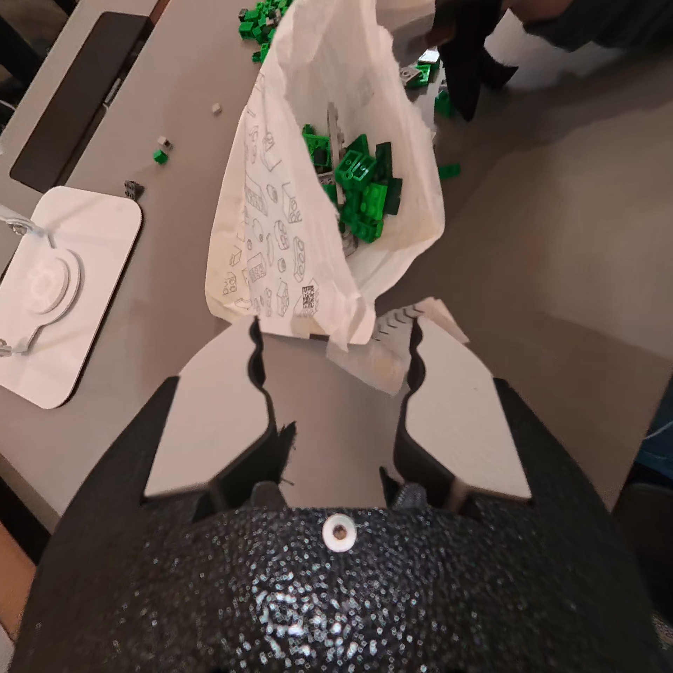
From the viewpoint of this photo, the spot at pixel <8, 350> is 282 millimetres away.
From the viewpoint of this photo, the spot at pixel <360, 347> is 139 millimetres away.
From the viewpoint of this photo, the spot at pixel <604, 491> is 162 millimetres away.
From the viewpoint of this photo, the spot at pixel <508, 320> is 190 millimetres away.
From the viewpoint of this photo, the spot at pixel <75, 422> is 269 millimetres away.
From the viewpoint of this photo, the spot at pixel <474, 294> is 199 millimetres away.
